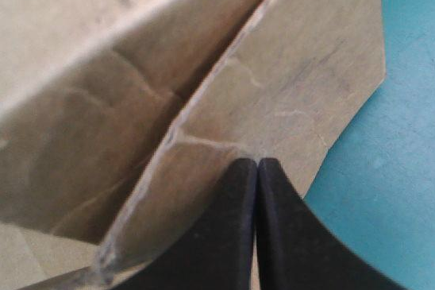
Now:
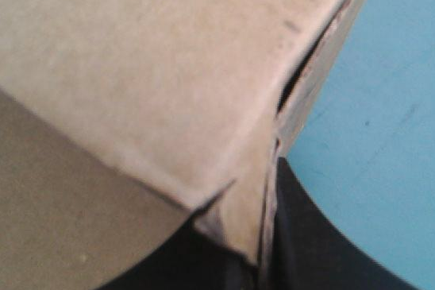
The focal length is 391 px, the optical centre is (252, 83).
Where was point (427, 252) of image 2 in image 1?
out of view
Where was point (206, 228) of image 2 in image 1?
on the gripper
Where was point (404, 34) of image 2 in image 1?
out of view
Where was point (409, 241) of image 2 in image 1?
out of view
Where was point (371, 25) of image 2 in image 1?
out of view
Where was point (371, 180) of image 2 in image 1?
out of view
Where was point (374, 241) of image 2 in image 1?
out of view
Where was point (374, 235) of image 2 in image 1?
out of view
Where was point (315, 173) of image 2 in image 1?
out of view
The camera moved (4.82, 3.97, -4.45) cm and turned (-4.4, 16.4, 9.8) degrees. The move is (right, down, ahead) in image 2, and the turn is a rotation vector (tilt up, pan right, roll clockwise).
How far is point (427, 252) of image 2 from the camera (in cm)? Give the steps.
Match in image 1: out of view, so can't triangulate
Estimated depth ≈ 29.9 cm
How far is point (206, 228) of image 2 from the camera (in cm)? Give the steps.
Match in image 1: it moves with the camera, so can't triangulate
Estimated depth ≈ 8.0 cm
